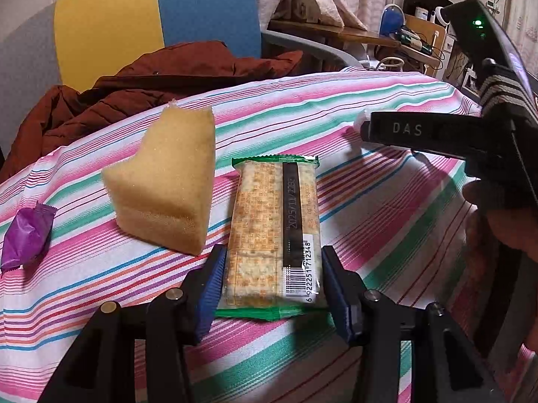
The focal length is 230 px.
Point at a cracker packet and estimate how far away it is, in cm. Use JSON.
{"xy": [272, 271], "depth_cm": 10.0}
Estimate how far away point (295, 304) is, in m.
0.093
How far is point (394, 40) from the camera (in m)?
0.870
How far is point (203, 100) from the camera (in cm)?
25.2
